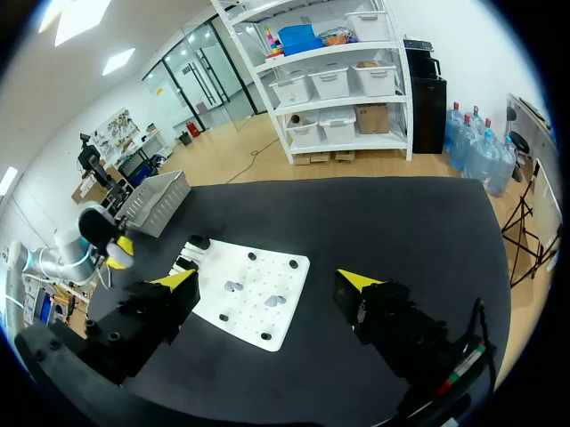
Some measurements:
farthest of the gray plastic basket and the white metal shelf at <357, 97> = the white metal shelf
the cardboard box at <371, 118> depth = 52 inches
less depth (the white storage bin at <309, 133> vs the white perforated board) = the white perforated board
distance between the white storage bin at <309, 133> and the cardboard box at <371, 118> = 23 inches
